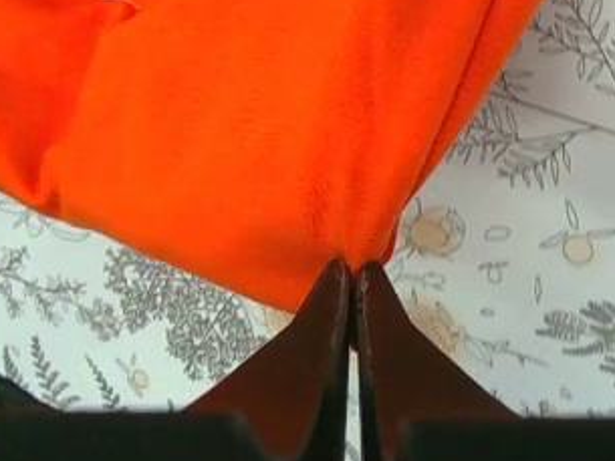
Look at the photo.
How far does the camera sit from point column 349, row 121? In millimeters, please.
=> 163 millimeters
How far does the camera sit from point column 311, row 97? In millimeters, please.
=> 167 millimeters
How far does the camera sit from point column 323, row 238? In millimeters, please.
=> 155 millimeters
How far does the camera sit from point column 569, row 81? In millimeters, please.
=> 230 millimeters
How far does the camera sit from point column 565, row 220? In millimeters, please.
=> 241 millimeters
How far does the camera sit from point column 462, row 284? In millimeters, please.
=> 262 millimeters
